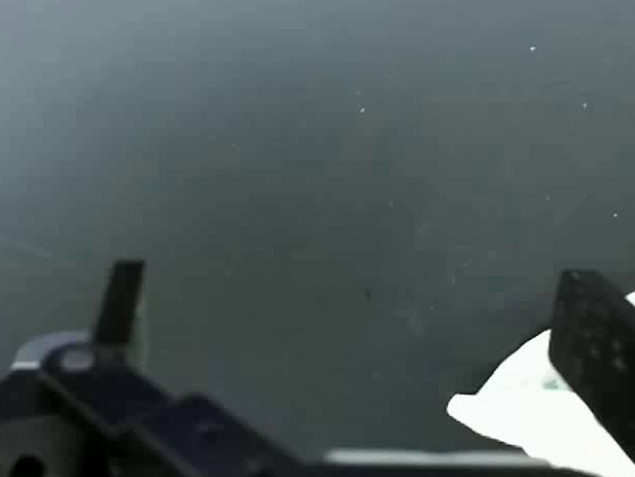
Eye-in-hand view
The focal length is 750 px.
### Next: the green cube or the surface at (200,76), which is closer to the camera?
I'd need a view that shows the green cube, and this one doesn't.

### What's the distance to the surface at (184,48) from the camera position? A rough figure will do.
Approx. 20 inches

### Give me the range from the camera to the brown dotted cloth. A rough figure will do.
No brown dotted cloth in view, so I can't say.

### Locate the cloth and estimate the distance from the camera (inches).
(548,413), 25 inches

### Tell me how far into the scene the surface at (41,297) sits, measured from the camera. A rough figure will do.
Approx. 22 inches

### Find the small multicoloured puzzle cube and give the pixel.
I don't see a small multicoloured puzzle cube.

